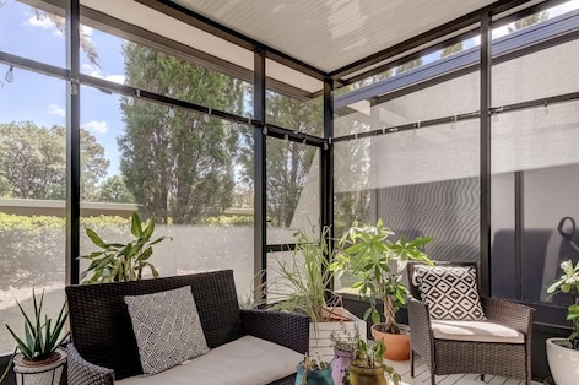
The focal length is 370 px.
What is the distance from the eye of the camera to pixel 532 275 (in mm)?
3240

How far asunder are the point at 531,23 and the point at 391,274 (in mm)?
2379

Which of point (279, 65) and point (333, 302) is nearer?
point (333, 302)

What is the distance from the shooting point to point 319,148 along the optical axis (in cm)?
448

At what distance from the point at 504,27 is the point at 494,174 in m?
1.26

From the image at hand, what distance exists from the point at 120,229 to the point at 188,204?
0.64 meters

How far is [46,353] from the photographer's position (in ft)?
6.23

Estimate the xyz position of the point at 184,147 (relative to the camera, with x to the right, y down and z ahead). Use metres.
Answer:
(-0.91, -0.38, 3.13)

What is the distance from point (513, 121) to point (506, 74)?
424mm

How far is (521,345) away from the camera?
8.59 ft

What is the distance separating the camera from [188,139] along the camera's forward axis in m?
3.16

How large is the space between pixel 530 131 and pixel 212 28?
2.85 m

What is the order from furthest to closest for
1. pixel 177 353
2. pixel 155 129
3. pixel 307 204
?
1. pixel 307 204
2. pixel 155 129
3. pixel 177 353

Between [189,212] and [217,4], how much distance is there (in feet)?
5.70

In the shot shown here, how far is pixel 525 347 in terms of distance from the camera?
2613 mm

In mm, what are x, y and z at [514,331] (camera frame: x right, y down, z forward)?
(1524, 961, 2678)

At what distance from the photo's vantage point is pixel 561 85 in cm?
324

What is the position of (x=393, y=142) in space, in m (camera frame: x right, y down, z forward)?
(1.06, -0.51, 4.08)

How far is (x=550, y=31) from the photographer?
3.29 metres

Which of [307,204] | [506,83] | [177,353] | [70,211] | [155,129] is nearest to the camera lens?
[177,353]

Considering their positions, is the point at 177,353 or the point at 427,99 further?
the point at 427,99

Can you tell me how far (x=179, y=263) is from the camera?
298cm

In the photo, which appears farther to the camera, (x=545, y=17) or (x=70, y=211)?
(x=545, y=17)
